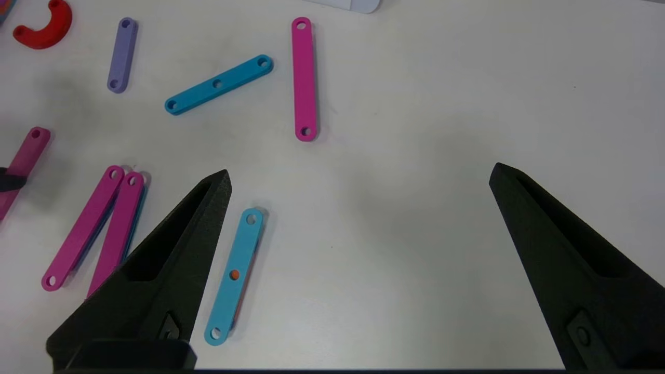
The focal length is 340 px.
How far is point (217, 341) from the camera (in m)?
0.283
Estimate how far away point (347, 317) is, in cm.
28.7
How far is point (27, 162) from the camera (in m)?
0.345
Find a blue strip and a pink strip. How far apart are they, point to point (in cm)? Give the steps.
Blue strip: at (252, 69), depth ≈ 33.6 cm
Pink strip: at (97, 205), depth ≈ 32.2 cm
Offset in the image plane ≈ 19.9 cm
Depth offset = 33.6 - 32.2 = 1.4 cm
Total distance = √(offset in the image plane² + depth offset²) = √(19.9² + 1.4²) = 19.9 cm
